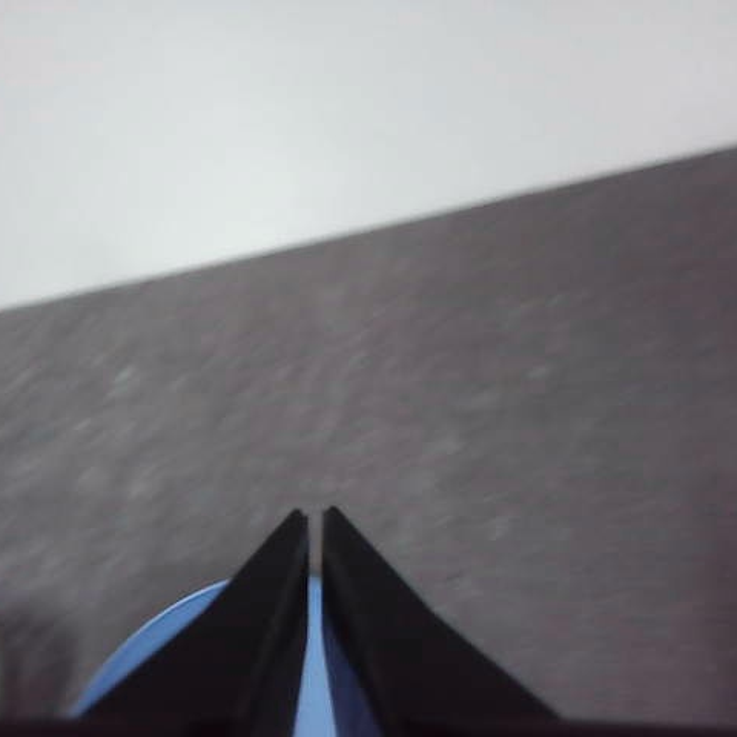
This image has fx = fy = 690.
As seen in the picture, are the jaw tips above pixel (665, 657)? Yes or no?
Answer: yes
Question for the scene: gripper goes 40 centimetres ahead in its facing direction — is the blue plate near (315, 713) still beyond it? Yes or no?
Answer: no
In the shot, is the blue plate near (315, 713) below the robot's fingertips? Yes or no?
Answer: yes
